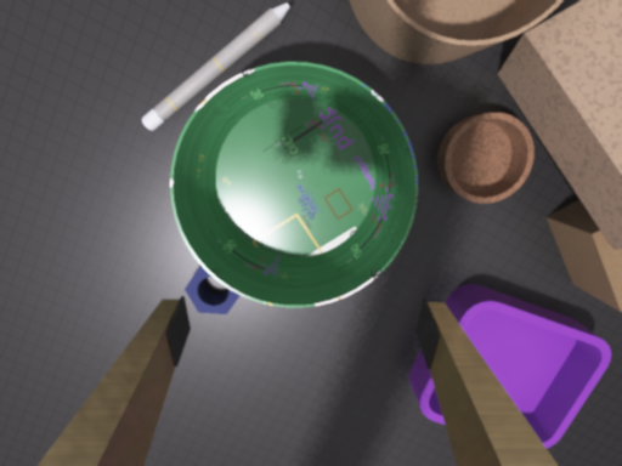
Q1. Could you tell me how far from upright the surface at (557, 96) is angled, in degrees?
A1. 0°

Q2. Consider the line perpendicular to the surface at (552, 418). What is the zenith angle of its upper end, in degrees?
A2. 90°

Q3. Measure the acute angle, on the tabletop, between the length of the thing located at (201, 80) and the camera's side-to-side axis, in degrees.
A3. 37°

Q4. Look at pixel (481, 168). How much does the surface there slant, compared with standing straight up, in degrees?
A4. 90°

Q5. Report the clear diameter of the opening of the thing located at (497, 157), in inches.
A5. 2 in

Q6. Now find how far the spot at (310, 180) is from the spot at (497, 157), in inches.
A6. 5 in

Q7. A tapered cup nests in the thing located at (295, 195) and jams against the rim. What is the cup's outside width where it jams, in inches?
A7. 5 in

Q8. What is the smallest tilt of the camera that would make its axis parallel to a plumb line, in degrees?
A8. 16°

